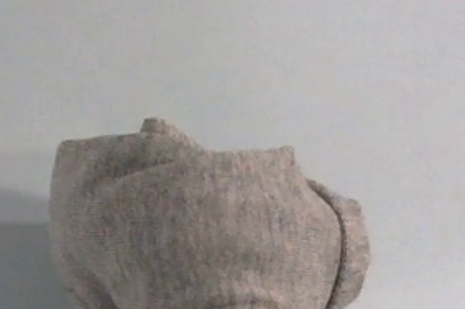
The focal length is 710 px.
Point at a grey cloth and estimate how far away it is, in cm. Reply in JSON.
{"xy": [206, 244], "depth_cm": 11.4}
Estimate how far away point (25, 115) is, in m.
0.159
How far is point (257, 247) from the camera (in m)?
0.116
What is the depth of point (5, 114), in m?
0.157
